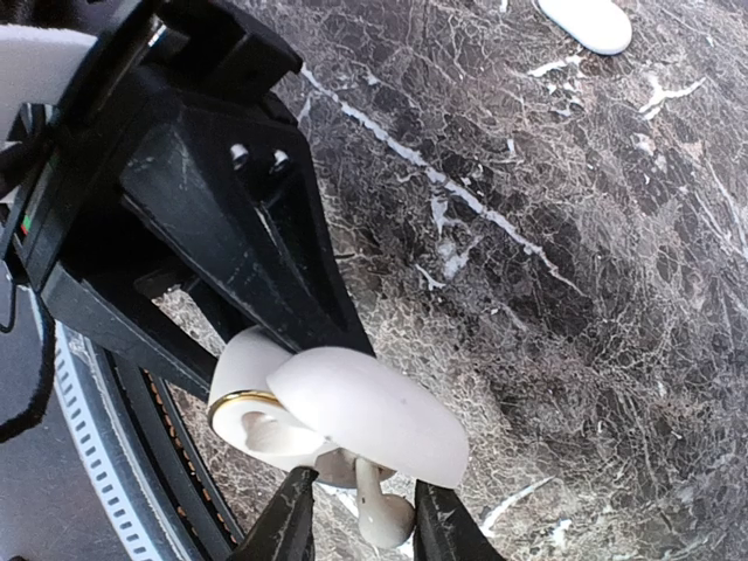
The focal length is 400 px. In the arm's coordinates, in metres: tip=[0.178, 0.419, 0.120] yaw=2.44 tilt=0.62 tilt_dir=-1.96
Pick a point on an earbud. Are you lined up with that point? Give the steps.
Earbud: at (386, 514)
Where the gripper would land if it went straight down: (364, 484)
Error right in the picture ~ 0.006 m
Error up in the picture ~ -0.005 m
Picture right, in the arm's axes = (cos(yaw), sin(yaw)) = (cos(2.44), sin(2.44)) = (-0.764, 0.645)
Picture up, in the arm's axes = (-sin(yaw), cos(yaw)) = (-0.645, -0.764)
Move = error right * picture right + error up * picture up = 0.006 * (-0.764, 0.645) + (-0.005) * (-0.645, -0.764) = (-0.001, 0.008) m
New position = tip + move = (0.178, 0.419) + (-0.001, 0.008) = (0.177, 0.427) m
Length of the move = sqrt((-0.001)**2 + 0.008**2) = 0.008 m
Lined up (within 0.02 m)? 0.008 < 0.02, so yes
